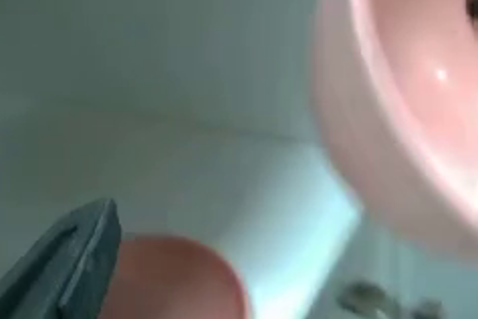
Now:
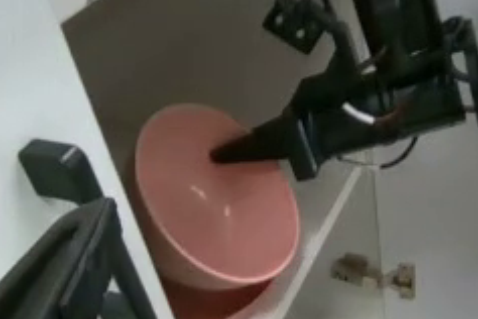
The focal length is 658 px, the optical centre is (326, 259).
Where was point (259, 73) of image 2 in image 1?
[241, 54]
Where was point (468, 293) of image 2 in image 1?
out of view
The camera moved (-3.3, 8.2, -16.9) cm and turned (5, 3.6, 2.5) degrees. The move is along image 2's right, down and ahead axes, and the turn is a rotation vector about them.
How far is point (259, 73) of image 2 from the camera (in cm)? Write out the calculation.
Same point in image 1: (241, 54)
Lens distortion: small
Corrected for the turn = (241, 54) rotated by (-5, -3.6, -2.5) degrees = (193, 118)
Parallax in x = 193 - 259 = -66 px
Pixels from centre = 193 - 326 = -133 px
Depth = (focal length * move right - pixels from centre * move ahead) / parallax = (658 * (-3.3) - (-133) * (-16.9)) / (-66) = (-2171.4 - 2247.7) / (-66) = -4419.1 / (-66) = 67.0 cm
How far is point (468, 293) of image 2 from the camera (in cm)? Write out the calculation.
Same point in image 1: out of view, so can't triangulate
Estimated depth ≈ 80.3 cm
